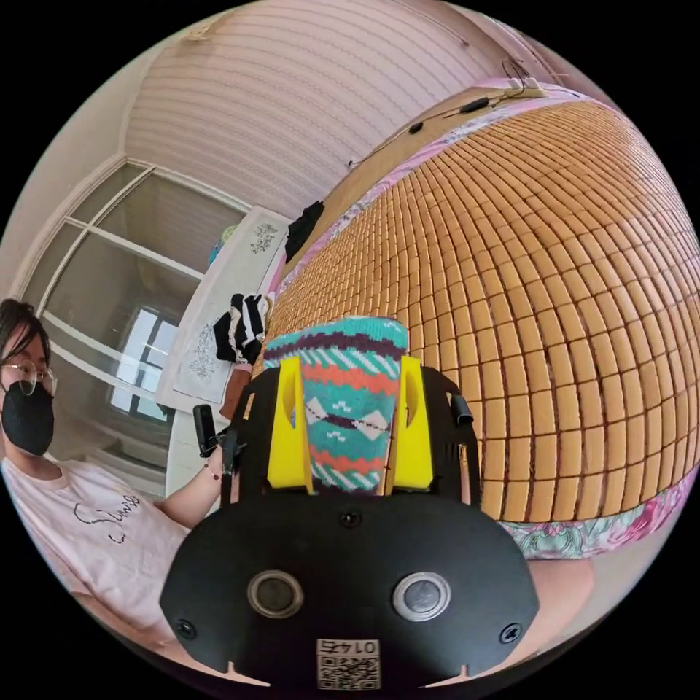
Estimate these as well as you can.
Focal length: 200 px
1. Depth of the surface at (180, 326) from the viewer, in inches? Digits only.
47.0
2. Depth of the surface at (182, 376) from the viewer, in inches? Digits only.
45.8
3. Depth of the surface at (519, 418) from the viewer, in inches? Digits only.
6.7
